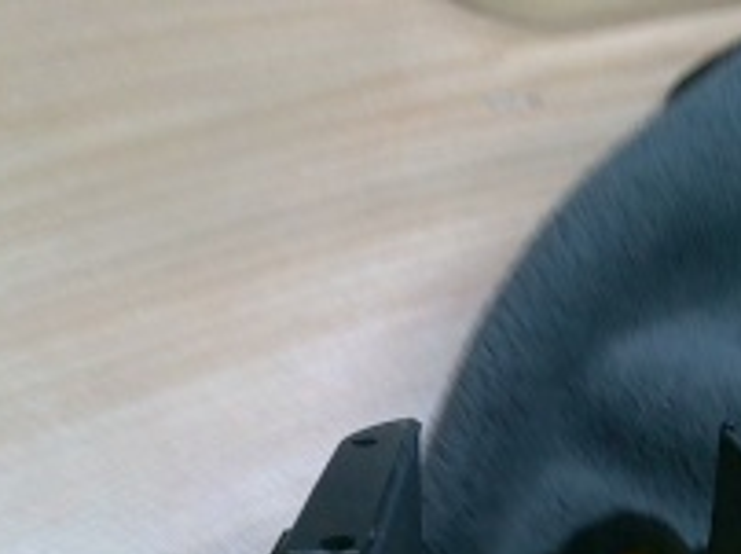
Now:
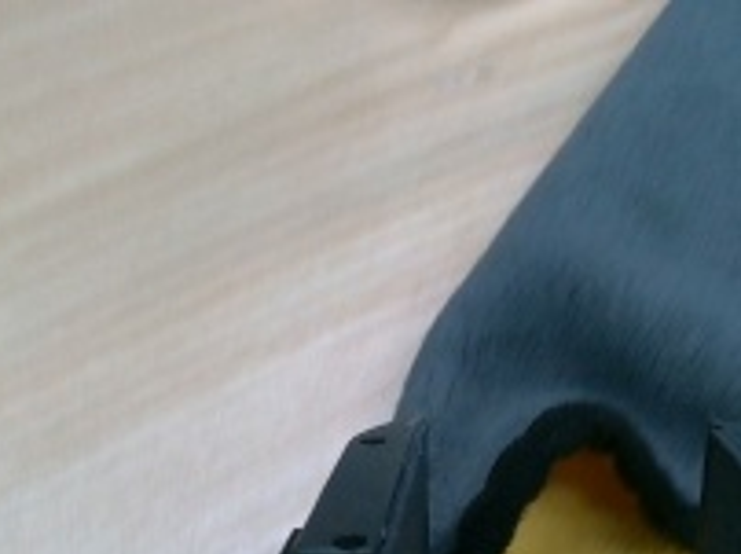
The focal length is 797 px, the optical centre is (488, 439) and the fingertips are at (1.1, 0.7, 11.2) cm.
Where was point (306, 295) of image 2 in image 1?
[358, 279]
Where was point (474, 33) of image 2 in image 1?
[527, 60]
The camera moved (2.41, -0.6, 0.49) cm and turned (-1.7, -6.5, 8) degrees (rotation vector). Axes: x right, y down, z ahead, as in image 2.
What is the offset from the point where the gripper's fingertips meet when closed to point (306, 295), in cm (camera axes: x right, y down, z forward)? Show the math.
In image 1: (358, 279)
Lens distortion: small
Without the rotation = (358, 279) rotated by (1.7, 6.5, -8) degrees = (426, 270)
Disparity in x = 426 - 306 = 120 px
Pixels from centre = 426 - 488 = -62 px
Depth = (focal length * move right - pixels from centre * move ahead) / disparity = (797 * 2.41 - (-62) * 0.49) / 120 = (1920.77 - (-30.38)) / 120 = 1951.15 / 120 = 16.3 cm
Right of the camera = (x - centre x) * depth / focal length = (306 - 488) * 16.3 / 797 = -3.7 cm
Down from the camera = (y - centre y) * depth / focal length = (295 - 439) * 16.3 / 797 = -2.9 cm
From the fingertips = (right, down, depth) - fingertips = (-3.7, -2.9, 16.3) - (1.1, 0.7, 11.2) = (-4.8, -3.6, 5.1) cm
Between the fingers? no
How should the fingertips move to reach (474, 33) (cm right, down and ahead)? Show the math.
In image 1: (527, 60)
Lens distortion: small
Without the rotation = (527, 60) rotated by (1.7, 6.5, -8) degrees = (563, 19)
Disparity in x = 563 - 474 = 89 px
Pixels from centre = 563 - 488 = 75 px
Depth = (focal length * move right - pixels from centre * move ahead) / disparity = (797 * 2.41 - 75 * 0.49) / 89 = (1920.77 - 36.75) / 89 = 1884.02 / 89 = 21.2 cm
Right of the camera = (x - centre x) * depth / focal length = (474 - 488) * 21.2 / 797 = -0.4 cm
Down from the camera = (y - centre y) * depth / focal length = (33 - 439) * 21.2 / 797 = -10.8 cm
From the fingertips = (right, down, depth) - fingertips = (-0.4, -10.8, 21.2) - (1.1, 0.7, 11.2) = (-1.5, -11.5, 10.0) cm
Between the fingers? no
